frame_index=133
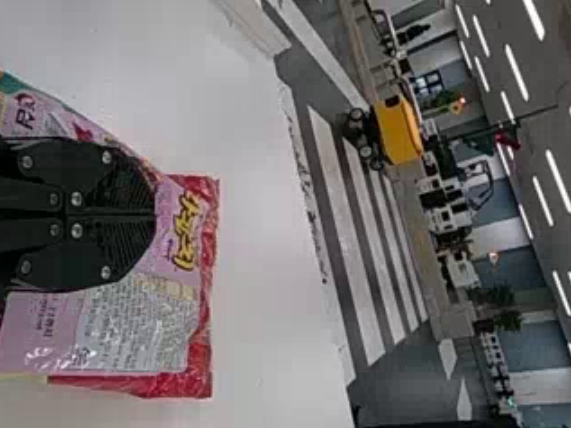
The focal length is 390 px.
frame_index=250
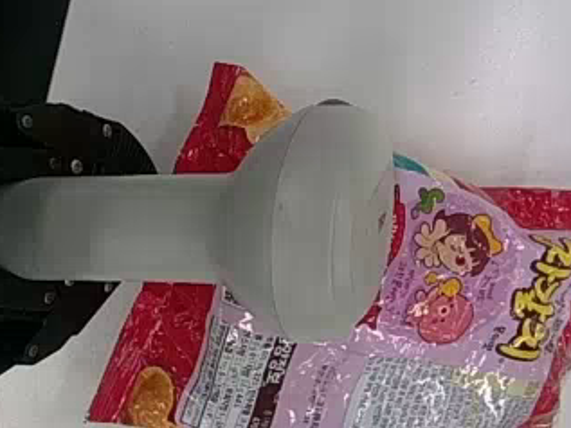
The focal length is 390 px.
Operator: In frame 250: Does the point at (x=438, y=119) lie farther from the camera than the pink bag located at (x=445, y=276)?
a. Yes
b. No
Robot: a
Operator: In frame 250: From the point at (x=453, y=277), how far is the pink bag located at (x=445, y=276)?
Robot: 4 millimetres
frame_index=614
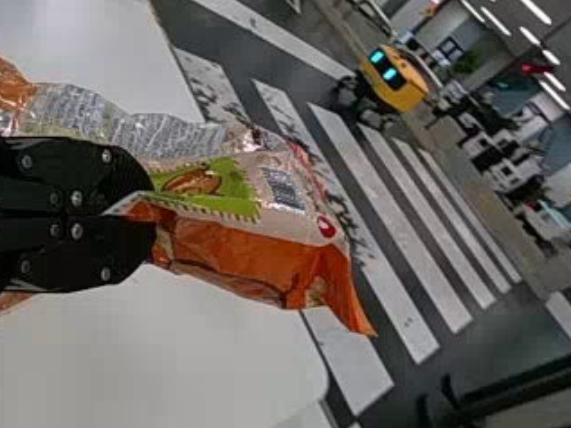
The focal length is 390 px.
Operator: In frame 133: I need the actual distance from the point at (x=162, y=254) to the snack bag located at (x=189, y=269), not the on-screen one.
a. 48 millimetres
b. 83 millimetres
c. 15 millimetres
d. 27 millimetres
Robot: d
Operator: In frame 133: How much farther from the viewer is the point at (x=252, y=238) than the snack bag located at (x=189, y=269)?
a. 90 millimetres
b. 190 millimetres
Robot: b
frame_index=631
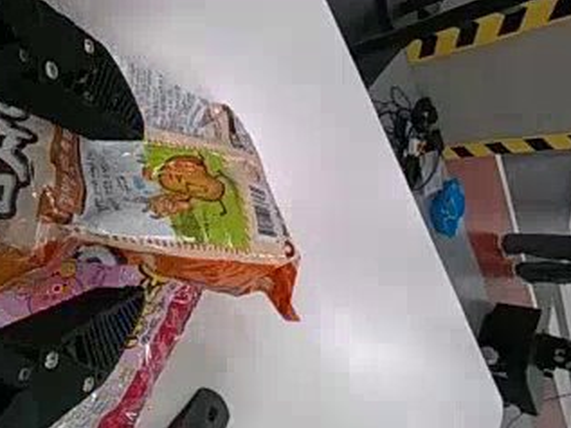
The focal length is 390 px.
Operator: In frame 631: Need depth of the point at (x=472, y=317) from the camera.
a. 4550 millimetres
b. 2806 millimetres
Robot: b
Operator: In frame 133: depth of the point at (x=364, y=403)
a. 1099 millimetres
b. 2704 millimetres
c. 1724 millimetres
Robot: b
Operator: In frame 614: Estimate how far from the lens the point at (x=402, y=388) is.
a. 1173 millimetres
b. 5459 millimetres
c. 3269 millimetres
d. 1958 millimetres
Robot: d
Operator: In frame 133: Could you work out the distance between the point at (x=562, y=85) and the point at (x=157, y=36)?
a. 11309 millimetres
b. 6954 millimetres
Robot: b
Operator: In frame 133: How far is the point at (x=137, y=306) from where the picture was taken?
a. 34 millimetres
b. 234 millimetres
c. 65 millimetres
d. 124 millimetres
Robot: b
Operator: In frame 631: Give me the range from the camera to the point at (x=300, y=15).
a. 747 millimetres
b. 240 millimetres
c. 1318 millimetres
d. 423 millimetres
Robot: d
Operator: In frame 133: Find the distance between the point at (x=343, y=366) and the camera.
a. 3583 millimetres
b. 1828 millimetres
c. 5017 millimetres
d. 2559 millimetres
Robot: d
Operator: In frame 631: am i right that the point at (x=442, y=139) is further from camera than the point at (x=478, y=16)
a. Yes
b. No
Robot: a
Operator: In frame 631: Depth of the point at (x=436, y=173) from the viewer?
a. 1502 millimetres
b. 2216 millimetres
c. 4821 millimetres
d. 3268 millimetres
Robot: b
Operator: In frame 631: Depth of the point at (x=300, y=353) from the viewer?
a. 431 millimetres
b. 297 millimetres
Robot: a
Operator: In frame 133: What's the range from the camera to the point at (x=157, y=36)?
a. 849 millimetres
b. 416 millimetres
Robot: b
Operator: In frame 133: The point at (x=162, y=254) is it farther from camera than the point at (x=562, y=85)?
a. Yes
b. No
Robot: b
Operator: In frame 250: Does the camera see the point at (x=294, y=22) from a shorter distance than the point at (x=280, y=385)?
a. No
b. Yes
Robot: a
